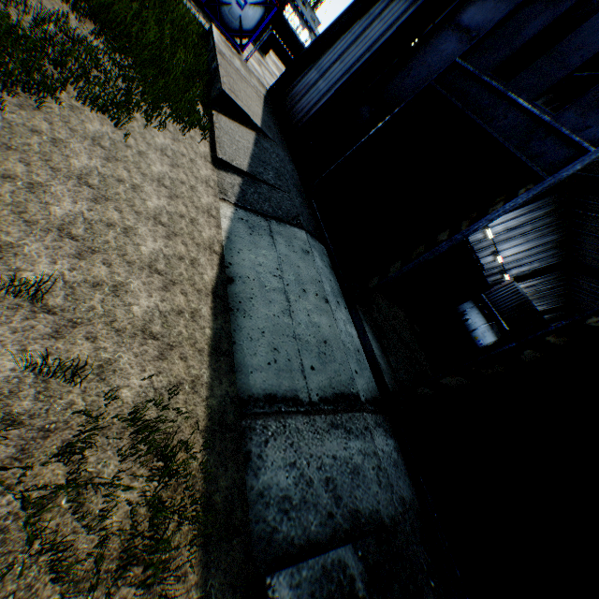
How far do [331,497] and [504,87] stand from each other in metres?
8.70

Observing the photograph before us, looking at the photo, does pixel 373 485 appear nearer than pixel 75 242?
No

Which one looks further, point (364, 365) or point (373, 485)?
point (364, 365)

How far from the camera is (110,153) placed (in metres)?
4.55

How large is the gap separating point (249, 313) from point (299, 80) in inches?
507

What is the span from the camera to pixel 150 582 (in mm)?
2117

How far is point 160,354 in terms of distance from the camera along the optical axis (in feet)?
11.2

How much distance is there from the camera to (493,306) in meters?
28.5

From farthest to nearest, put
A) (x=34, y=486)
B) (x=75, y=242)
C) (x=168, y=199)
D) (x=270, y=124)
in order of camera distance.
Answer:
1. (x=270, y=124)
2. (x=168, y=199)
3. (x=75, y=242)
4. (x=34, y=486)

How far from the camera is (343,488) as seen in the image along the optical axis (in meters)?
3.99

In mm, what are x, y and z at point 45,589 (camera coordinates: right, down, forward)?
(-1628, 1856, 1919)

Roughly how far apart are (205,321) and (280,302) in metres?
1.62

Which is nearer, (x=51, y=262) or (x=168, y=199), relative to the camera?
(x=51, y=262)

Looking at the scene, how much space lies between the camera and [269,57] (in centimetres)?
2842

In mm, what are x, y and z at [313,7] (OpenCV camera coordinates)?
(2825, -60883, 62344)

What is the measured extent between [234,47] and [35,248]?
19.4m

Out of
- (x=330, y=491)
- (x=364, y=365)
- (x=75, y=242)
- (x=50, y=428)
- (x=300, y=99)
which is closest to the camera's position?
(x=50, y=428)

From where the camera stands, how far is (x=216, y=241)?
5531 mm

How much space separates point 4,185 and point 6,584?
11.1 ft

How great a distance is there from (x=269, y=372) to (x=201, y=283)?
1.70 m

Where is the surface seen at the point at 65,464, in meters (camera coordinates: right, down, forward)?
(-1.79, 1.26, 2.29)

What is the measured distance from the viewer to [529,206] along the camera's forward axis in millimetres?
22047

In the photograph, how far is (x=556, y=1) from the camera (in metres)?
6.47
